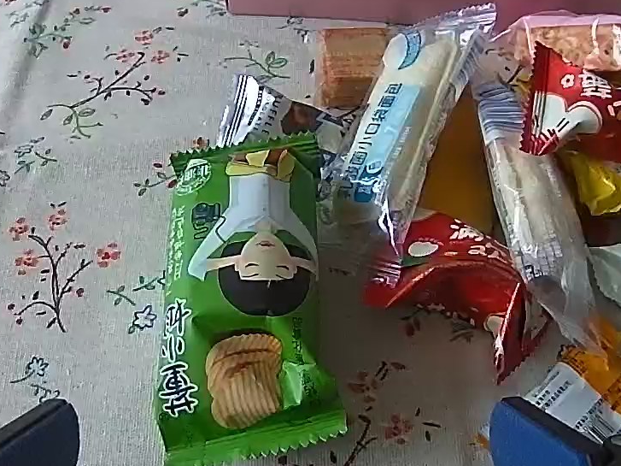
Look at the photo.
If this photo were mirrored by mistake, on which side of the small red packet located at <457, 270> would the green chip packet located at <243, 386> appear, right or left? right
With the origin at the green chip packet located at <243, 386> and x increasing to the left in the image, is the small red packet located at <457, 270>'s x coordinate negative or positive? negative
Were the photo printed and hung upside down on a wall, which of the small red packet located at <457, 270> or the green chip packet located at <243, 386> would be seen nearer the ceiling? the green chip packet
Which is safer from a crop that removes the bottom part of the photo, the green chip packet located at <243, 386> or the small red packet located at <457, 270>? the small red packet
